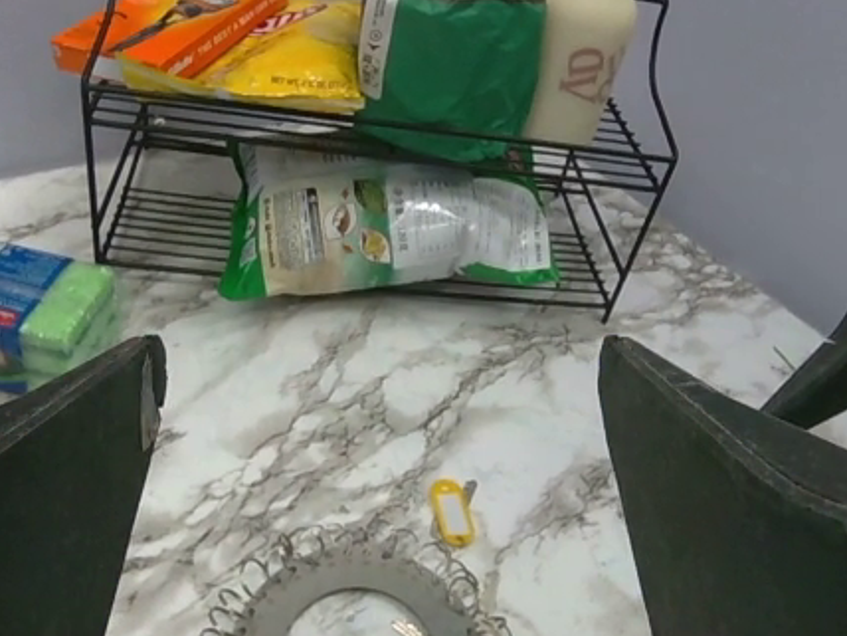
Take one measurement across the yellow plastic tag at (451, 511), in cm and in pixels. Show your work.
Physical size ≈ 4.6 cm
Edge pixels: (443, 479), (461, 546)
Size in pixels = √((461 - 443)² + (546 - 479)²) = 69 px
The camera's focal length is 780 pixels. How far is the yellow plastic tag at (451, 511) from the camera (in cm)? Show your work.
Depth = focal length × physical size / size in pixels = 780 × 4.6 / 69 = 52.0 cm
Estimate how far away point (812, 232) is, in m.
0.757
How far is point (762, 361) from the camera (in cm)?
68.1
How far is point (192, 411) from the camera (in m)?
0.527
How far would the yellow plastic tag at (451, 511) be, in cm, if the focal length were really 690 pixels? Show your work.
Depth = focal length × physical size / size in pixels = 690 × 4.6 / 69 = 46.0 cm
